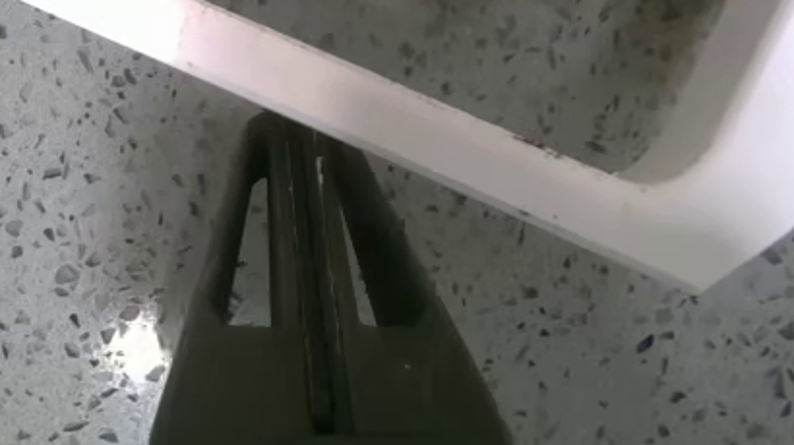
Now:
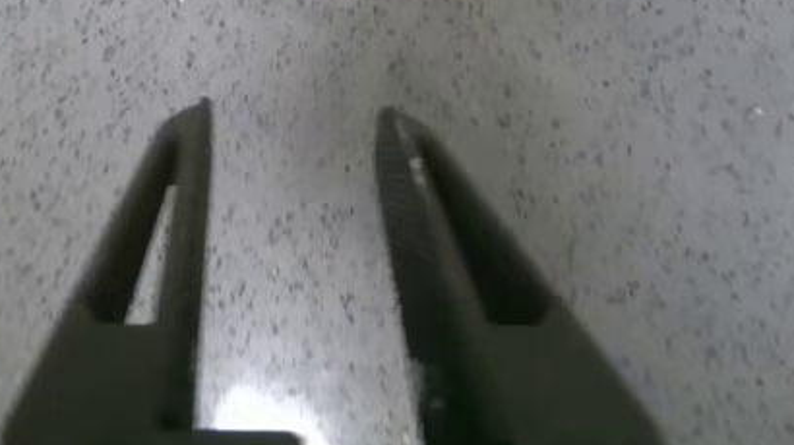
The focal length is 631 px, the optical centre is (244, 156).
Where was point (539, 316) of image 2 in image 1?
on the gripper
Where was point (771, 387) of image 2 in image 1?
out of view
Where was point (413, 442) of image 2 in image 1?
out of view
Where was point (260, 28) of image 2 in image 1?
hidden
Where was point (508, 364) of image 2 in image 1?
on the gripper
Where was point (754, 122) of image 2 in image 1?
out of view
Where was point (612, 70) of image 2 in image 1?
out of view
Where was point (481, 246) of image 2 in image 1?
on the gripper
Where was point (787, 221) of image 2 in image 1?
out of view
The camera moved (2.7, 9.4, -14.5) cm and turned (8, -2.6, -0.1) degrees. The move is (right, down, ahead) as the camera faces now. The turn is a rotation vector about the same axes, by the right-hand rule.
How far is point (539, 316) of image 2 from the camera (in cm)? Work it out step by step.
Match in image 1: it moves with the camera, so can't triangulate
Depth by eye ~ 7.8 cm
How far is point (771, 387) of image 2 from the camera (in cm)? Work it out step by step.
Match in image 1: out of view, so can't triangulate
Depth by eye ~ 22.9 cm
